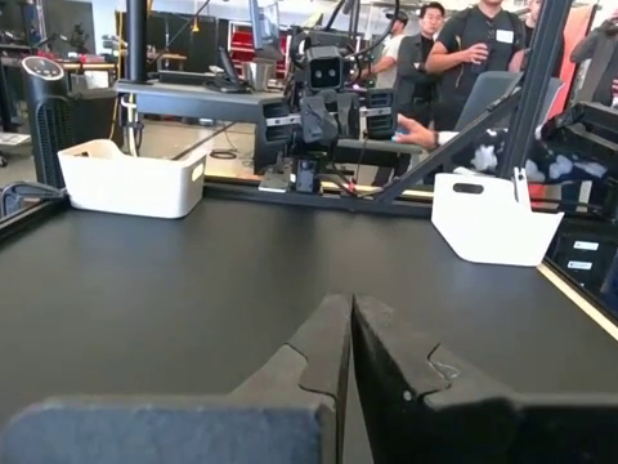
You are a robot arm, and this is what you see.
How distant is the point at (545, 259) from the point at (343, 75) (m)? Number only.
0.406
How far away from the viewer does the point at (54, 291) sit (m)? Number only.
0.428
Checking: how far is the point at (72, 190) from my camera right now (m)? Number only.
0.624
